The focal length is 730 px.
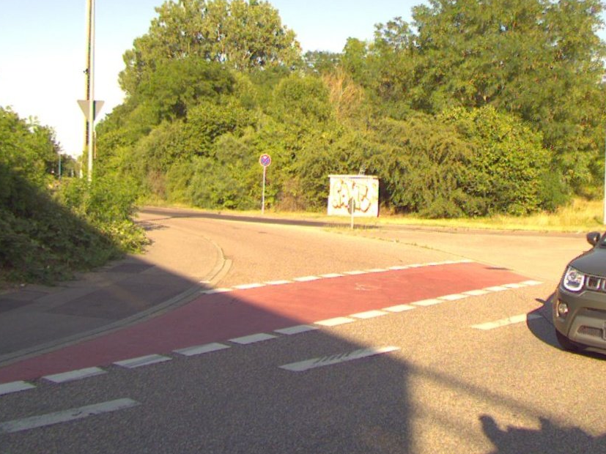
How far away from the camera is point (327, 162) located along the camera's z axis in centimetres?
3929

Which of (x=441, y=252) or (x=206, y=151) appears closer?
(x=441, y=252)

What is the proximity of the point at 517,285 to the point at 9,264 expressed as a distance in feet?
26.5

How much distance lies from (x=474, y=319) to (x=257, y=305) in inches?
109

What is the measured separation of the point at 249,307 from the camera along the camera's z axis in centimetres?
946

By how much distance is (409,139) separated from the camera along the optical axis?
3697 centimetres

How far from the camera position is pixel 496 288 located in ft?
38.0

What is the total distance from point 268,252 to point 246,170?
26713 mm

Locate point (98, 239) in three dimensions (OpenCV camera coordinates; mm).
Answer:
(-3903, 233, 13789)

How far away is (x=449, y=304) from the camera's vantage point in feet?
32.5

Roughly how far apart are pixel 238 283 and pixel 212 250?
439 cm

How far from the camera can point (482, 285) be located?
1175 cm

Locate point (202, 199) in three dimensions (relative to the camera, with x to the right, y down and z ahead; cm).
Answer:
(-573, -152, 4124)

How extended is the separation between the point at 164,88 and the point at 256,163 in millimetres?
12264

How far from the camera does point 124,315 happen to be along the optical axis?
8.74 metres

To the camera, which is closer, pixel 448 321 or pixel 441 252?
pixel 448 321

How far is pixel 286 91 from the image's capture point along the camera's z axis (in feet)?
151

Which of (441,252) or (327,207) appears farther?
(327,207)

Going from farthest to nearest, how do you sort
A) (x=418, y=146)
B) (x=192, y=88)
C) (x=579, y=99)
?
(x=192, y=88), (x=579, y=99), (x=418, y=146)

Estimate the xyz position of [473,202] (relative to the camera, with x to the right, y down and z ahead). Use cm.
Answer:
(853, -120, 3675)

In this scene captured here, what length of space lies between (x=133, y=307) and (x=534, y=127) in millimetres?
36827

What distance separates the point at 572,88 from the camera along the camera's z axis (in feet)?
160

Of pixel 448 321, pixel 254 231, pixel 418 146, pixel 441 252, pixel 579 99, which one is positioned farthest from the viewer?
pixel 579 99
